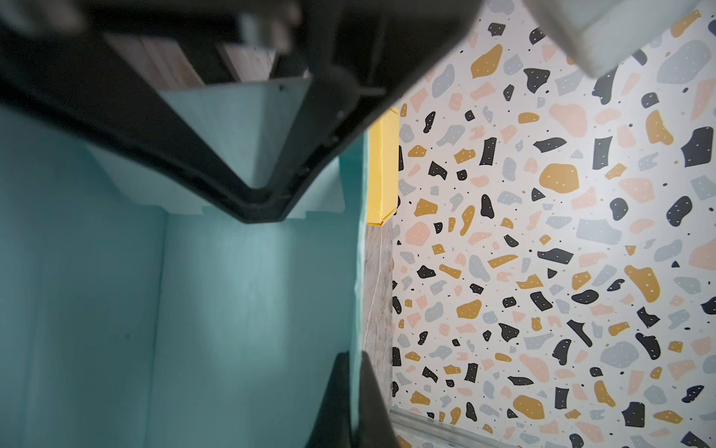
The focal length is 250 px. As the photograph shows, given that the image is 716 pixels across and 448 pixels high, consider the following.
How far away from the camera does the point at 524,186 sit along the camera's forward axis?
0.515 m

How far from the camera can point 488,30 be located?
1.585 ft

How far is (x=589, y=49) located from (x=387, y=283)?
549mm

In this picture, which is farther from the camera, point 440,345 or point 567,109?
point 440,345

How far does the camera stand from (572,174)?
484mm

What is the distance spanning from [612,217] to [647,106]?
18.4 cm

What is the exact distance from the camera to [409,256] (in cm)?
62.8

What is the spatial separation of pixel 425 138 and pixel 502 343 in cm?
48.1

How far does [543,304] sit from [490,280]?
11.2 centimetres

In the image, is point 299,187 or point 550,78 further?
point 550,78

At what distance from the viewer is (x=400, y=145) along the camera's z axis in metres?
0.584

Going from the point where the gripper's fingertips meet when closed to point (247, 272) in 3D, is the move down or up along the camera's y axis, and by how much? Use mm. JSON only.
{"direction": "up", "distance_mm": 28}

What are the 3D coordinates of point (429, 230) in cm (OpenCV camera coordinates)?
(18.4, 2.2, 60.0)

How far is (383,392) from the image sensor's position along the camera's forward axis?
1.969ft

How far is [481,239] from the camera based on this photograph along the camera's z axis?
564mm

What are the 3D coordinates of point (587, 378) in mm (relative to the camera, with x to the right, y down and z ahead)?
(512, 320, 546)

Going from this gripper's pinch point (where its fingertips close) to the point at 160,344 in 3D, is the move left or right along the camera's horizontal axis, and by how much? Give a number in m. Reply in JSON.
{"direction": "left", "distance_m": 0.093}

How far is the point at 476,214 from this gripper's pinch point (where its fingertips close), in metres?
0.543

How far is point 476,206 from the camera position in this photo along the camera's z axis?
55.4 cm

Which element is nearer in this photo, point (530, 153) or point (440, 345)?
point (530, 153)

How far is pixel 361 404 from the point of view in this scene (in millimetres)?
67

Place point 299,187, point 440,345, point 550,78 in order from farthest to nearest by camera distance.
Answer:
point 440,345, point 550,78, point 299,187

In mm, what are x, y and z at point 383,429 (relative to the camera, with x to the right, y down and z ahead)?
(8, 47, 61)

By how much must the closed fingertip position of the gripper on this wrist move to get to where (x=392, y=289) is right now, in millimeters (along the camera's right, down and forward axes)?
(102, 109, 532)

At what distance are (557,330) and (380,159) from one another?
1.815 feet

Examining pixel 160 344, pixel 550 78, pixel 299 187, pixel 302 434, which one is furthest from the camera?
pixel 550 78

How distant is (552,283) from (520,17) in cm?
49.3
